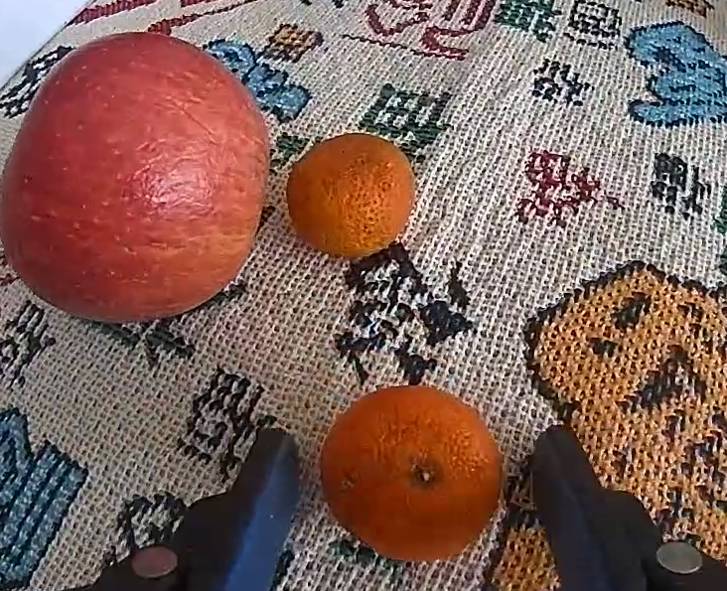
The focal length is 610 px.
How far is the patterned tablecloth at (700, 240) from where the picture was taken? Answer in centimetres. 14.3
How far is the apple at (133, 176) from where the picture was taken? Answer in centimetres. 10.7
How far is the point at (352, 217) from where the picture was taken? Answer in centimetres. 13.9
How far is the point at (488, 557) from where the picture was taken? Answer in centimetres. 11.0
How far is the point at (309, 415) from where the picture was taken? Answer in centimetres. 13.0
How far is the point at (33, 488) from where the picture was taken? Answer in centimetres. 12.8
